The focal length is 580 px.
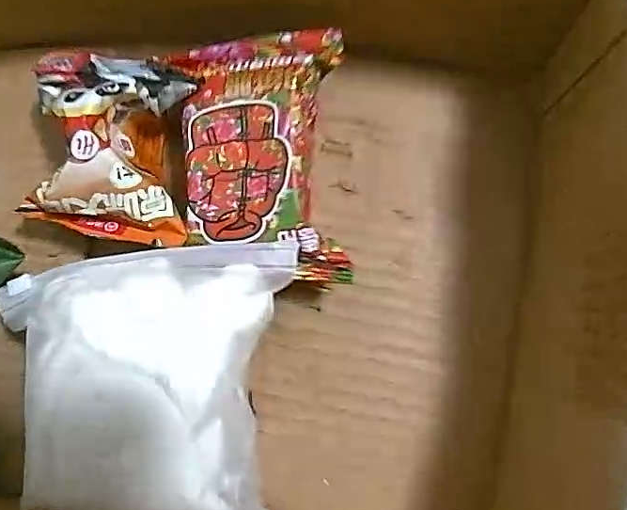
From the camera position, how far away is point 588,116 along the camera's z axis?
7.95 inches

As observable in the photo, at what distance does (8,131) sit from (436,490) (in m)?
0.277

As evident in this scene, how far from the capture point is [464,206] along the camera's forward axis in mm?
261

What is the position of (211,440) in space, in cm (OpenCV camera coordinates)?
(-3.6, 6.6, 19.8)

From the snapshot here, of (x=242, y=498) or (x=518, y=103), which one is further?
(x=518, y=103)

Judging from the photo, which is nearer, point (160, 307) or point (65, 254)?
point (160, 307)

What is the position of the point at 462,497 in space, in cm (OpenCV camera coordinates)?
(6.9, 10.5, 23.8)

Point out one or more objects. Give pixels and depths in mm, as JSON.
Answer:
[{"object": "orange packet", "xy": [105, 154], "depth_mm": 216}, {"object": "white zip bag", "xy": [143, 389], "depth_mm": 194}, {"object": "red packet", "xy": [250, 144], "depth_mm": 232}]

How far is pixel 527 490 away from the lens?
201 mm

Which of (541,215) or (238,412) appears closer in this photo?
(238,412)

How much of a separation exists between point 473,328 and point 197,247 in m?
0.125

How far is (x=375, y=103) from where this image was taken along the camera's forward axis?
0.890ft

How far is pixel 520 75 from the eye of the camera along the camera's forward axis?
263 millimetres

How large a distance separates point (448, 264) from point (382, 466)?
0.094 metres

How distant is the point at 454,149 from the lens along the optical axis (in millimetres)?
267

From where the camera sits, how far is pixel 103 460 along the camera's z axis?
19.3 cm

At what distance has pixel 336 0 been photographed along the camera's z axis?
9.23 inches

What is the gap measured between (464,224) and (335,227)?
59 mm
